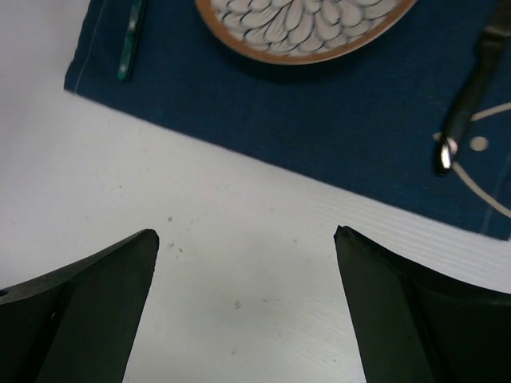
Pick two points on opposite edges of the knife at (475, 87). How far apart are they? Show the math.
Actual size ~ 1.6 cm
Opposite edges: (464, 83), (484, 91)
Apparent size = sqrt((484 - 464)**2 + (91 - 83)**2) = 22 px
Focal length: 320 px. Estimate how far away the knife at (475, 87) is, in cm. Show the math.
Depth = focal length * actual size / apparent size = 320 * 1.6 / 22 = 23.3 cm
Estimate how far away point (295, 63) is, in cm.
25.0
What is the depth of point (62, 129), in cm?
36.2
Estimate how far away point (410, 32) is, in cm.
25.7
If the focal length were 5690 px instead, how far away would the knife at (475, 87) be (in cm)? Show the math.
Depth = focal length * actual size / apparent size = 5690 * 1.6 / 22 = 413.8 cm
